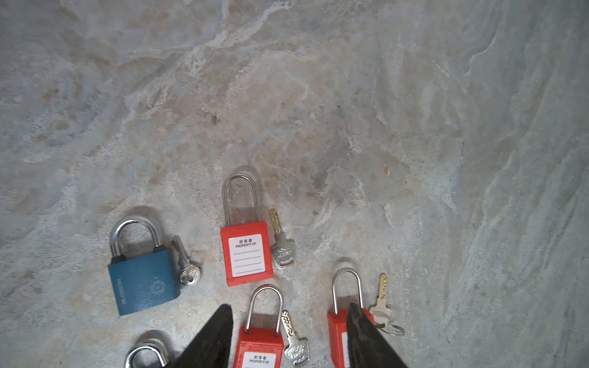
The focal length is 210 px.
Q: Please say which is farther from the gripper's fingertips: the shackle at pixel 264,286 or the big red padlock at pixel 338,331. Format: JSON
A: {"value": "big red padlock"}
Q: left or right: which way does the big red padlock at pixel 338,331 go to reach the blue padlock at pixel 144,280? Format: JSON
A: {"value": "left"}
